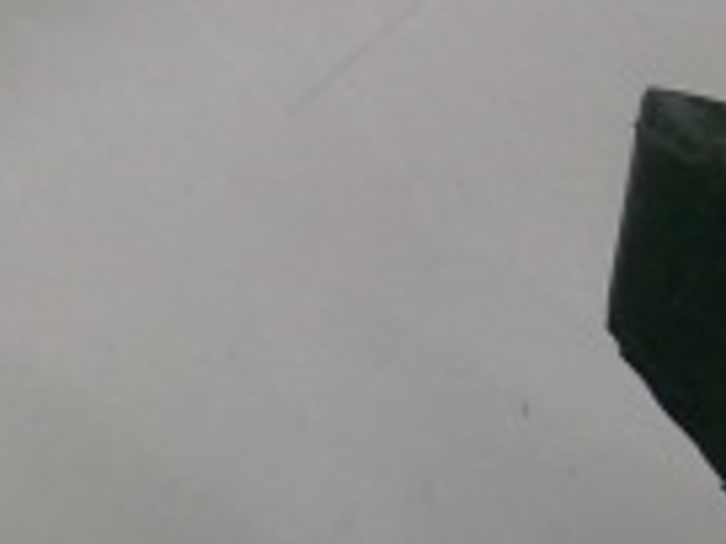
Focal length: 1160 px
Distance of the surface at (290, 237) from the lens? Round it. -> 22 cm
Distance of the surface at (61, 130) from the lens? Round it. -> 24 cm
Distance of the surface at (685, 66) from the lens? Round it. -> 25 cm
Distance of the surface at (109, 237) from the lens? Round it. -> 22 cm
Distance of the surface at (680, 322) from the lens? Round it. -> 10 cm
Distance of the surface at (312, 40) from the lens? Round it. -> 26 cm
